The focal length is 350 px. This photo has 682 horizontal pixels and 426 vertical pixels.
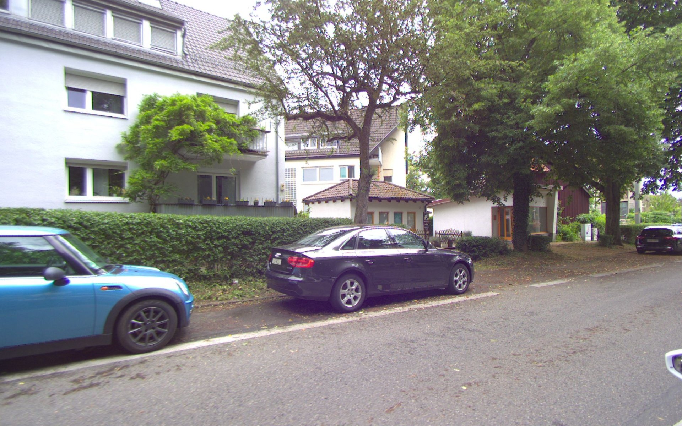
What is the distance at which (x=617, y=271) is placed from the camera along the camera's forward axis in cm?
1031

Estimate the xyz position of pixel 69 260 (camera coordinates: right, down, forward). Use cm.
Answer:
(-291, 46, 371)

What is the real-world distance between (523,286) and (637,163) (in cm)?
1002

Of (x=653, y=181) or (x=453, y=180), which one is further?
(x=653, y=181)

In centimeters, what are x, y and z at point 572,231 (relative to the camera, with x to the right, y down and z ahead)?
(1855, 125, 2839)

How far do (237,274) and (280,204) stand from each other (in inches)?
265

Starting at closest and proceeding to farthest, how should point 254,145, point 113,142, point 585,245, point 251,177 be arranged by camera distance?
point 113,142 → point 254,145 → point 251,177 → point 585,245

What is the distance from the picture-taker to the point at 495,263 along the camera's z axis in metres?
11.9

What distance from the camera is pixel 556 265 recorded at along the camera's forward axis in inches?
453

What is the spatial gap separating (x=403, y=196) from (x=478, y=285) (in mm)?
13042

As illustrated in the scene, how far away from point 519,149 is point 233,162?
36.7 ft

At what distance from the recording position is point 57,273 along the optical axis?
352 cm

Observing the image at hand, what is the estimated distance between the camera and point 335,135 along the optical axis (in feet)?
38.0

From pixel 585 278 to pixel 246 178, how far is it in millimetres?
12485

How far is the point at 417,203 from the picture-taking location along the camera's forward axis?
2174 centimetres

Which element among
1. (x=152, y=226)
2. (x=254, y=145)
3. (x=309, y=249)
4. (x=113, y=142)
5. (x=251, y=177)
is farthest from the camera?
(x=251, y=177)

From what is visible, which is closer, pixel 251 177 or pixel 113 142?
pixel 113 142

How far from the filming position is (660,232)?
1755cm

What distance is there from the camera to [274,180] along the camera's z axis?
15.9 meters

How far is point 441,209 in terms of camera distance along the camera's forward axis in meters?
28.3

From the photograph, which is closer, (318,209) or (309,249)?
(309,249)

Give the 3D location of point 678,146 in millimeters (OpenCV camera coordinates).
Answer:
(16579, -3290, 17329)

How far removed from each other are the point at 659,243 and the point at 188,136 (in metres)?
22.3
